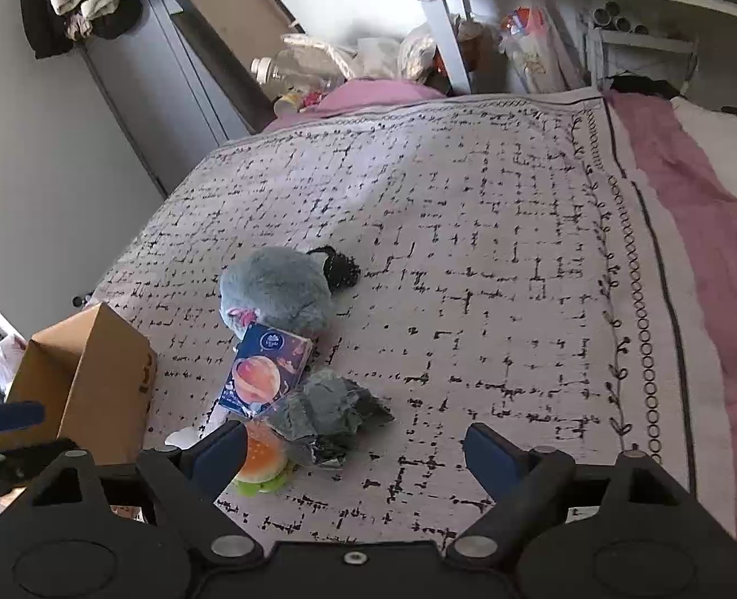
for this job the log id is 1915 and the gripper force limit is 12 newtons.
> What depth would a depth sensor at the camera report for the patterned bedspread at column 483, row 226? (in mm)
395
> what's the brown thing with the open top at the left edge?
it's an open cardboard box.
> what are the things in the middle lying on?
they're lying on a bed with a pale cover that has a dark dashed pattern.
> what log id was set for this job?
the log id is 1915.
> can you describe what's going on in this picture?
a gripper is pointed at a patterned cloth with a few items grouped left of the middle, including a fluffy grey-blue thing, a blue packet and a crumpled grey piece. an open brown box sits at the left edge. bags and a clear container are piled up at the back.
